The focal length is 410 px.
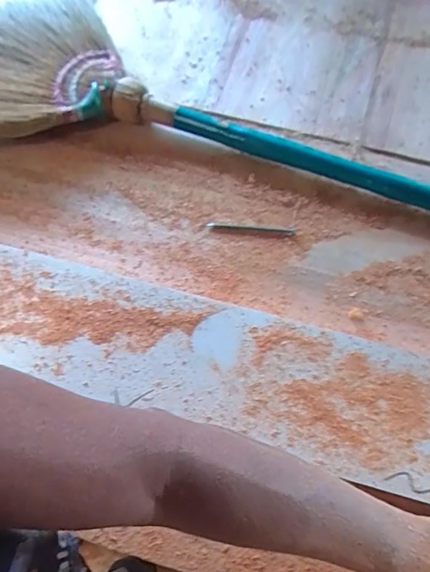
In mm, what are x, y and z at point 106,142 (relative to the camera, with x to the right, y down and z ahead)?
(-133, -174, 539)

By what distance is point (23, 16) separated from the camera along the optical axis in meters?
0.58

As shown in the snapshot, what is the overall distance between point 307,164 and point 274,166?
0.04m

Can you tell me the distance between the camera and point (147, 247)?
0.48 metres

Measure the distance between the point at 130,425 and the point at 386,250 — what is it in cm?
35.6

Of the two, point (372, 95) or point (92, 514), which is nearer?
point (92, 514)

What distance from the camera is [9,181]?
20.58 inches

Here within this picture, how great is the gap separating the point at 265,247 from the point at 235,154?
0.432ft

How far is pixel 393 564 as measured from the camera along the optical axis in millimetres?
274

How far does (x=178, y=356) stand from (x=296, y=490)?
0.583 ft

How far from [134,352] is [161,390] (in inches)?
1.86

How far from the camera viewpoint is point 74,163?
1.713ft

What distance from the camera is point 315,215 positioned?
490mm

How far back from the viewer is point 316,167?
0.51 meters

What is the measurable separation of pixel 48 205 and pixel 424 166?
45.7 cm

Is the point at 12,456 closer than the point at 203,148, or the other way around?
the point at 12,456

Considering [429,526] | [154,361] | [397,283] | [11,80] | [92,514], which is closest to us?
[92,514]

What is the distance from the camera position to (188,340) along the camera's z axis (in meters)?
0.41

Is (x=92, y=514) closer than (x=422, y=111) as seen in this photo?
Yes

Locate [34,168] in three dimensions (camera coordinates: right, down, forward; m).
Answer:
(-0.215, -0.137, 0.523)

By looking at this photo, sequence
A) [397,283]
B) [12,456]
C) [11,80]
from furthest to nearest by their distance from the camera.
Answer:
[11,80]
[397,283]
[12,456]

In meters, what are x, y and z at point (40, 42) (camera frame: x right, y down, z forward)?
(-0.215, -0.298, 0.558)

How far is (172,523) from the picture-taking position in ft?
0.87
